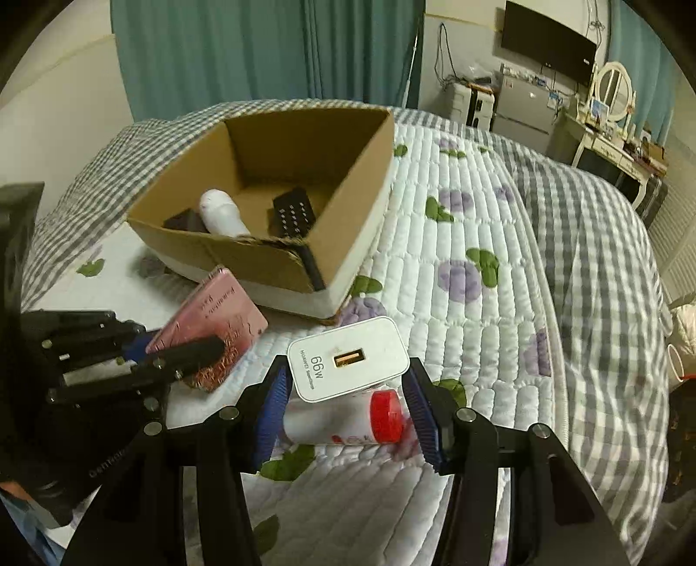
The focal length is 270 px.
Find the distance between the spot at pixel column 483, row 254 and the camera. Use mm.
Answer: 234 mm
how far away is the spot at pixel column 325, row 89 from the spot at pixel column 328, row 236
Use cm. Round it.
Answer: 231 cm
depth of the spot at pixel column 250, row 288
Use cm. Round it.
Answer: 20 cm
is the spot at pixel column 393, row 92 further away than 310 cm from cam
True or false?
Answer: false
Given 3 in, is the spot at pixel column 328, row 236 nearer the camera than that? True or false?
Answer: false
